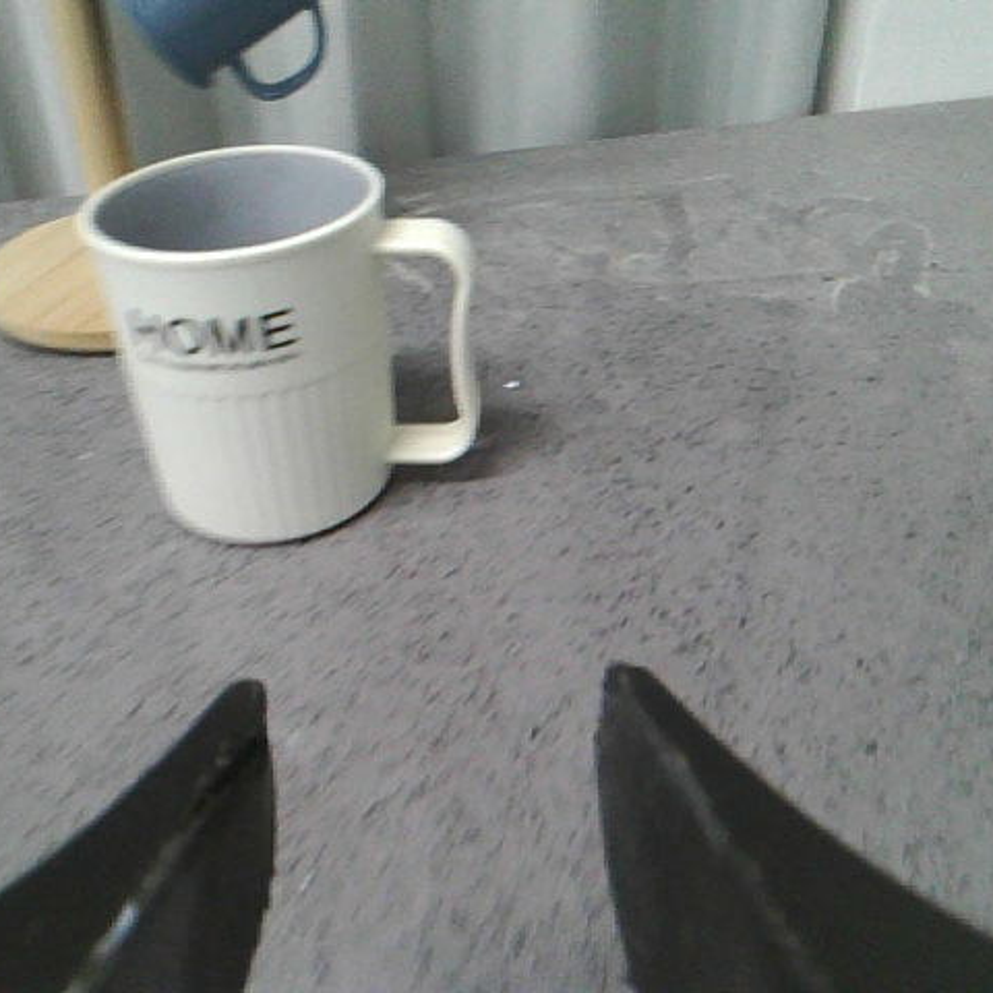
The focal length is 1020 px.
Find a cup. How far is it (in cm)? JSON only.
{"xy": [236, 257], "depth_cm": 25.1}
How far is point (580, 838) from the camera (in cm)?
22.2
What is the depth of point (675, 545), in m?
0.298
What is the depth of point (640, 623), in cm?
27.4
